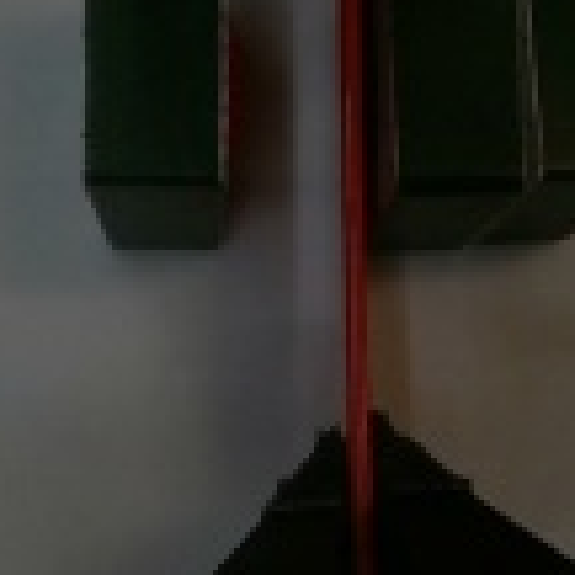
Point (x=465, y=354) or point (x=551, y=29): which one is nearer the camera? point (x=551, y=29)
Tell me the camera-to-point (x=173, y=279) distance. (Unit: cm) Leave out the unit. 14.4
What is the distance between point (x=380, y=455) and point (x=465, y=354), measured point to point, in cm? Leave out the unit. 2.5
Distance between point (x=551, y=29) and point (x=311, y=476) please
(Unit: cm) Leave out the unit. 6.0
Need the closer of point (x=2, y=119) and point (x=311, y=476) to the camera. point (x=311, y=476)
